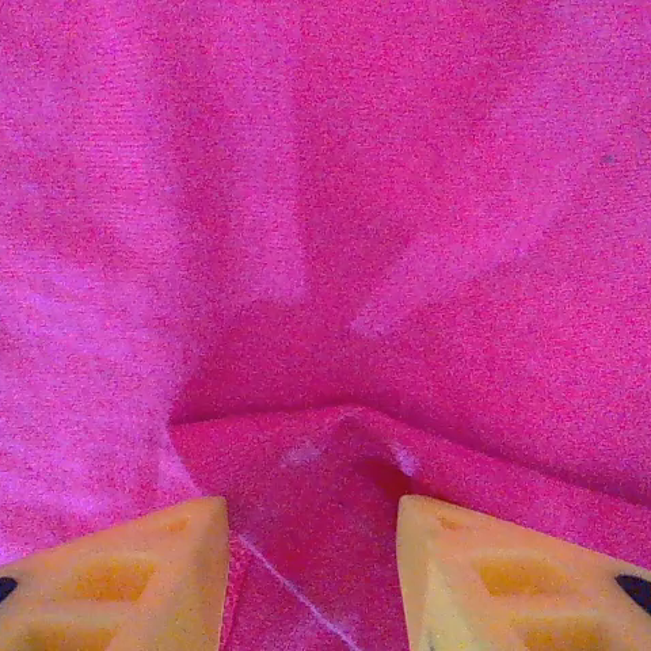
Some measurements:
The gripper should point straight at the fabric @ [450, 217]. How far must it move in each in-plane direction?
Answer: 2.2 cm to the right; 5.0 cm up.
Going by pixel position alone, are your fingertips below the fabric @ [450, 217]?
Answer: Yes.
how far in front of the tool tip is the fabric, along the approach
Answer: About 1.6 cm.
